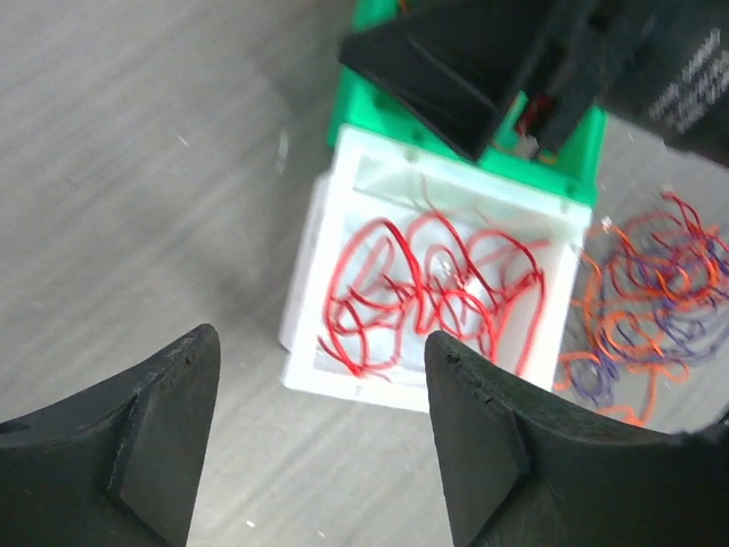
Query: Say which is nearer to the lens: the spot at pixel x=154, y=99 or the spot at pixel x=638, y=161.
Result: spot at pixel x=154, y=99
Query: Find the real distance, not the image one, between the spot at pixel x=666, y=377 and the spot at pixel x=638, y=161. Report lengths in centimeters. Digits only.
Result: 16.7
Query: What is the distance between the camera and the spot at pixel x=722, y=95? Report lengths in centimeters. Digits only.
Result: 16.3
